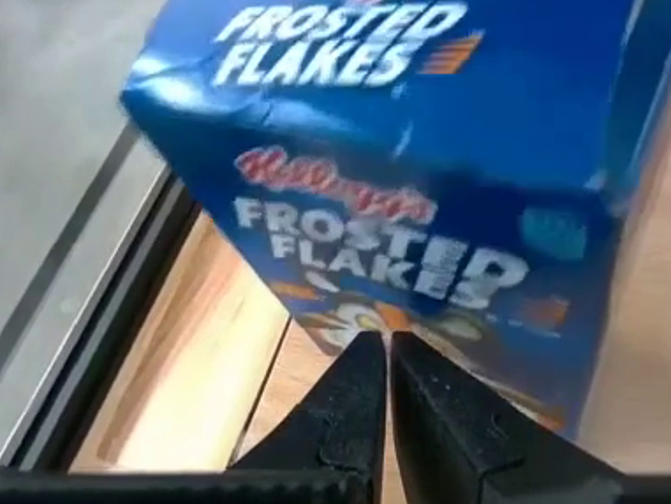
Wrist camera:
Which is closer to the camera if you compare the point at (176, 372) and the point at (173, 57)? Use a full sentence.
In the comparison between the point at (176, 372) and the point at (173, 57), the closer to the camera is the point at (173, 57).

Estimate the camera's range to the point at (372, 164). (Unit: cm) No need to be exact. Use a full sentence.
Judging by eye, the point at (372, 164) is 7 cm from the camera.

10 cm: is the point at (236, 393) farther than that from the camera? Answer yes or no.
Yes.

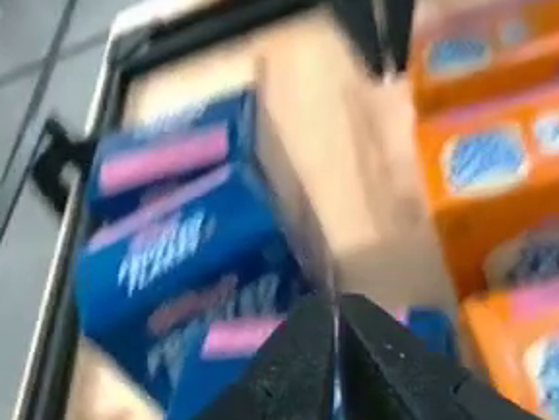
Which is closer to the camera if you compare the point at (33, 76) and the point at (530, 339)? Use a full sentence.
In the comparison between the point at (33, 76) and the point at (530, 339), the closer to the camera is the point at (530, 339).

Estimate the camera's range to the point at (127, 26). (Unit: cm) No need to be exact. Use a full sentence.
Judging by eye, the point at (127, 26) is 75 cm from the camera.

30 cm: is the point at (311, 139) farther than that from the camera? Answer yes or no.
Yes.

